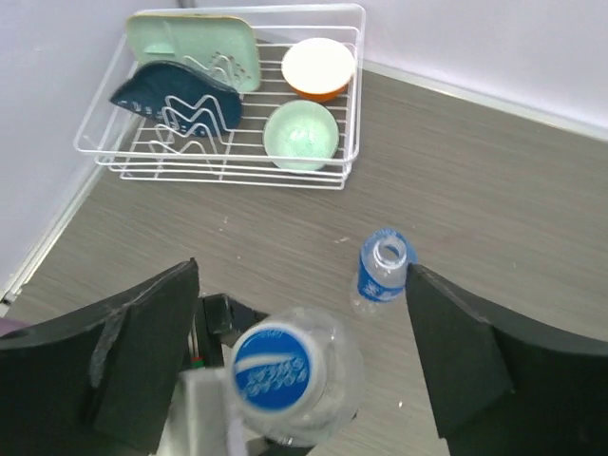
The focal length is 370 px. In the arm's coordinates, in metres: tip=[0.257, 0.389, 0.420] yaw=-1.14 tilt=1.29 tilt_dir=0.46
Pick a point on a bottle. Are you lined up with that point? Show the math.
Bottle: pixel (294, 368)
Going straight down, the gripper lands at: (328, 355)
Error right in the image ~ 0.002 m
Error up in the image ~ -0.037 m
Image right, in the arm's axes = (cos(yaw), sin(yaw)) = (cos(-1.14), sin(-1.14)) = (0.418, -0.909)
Image up, in the arm's axes = (-sin(yaw), cos(yaw)) = (0.909, 0.418)
Move = error right * image right + error up * image up = 0.002 * (0.418, -0.909) + (-0.037) * (0.909, 0.418) = (-0.033, -0.017) m
New position = tip + move = (0.257, 0.389) + (-0.033, -0.017) = (0.224, 0.372) m
Length of the move = sqrt((-0.033)**2 + (-0.017)**2) = 0.037 m
Lined up (within 0.02 m)? 0.037 >= 0.02, so no
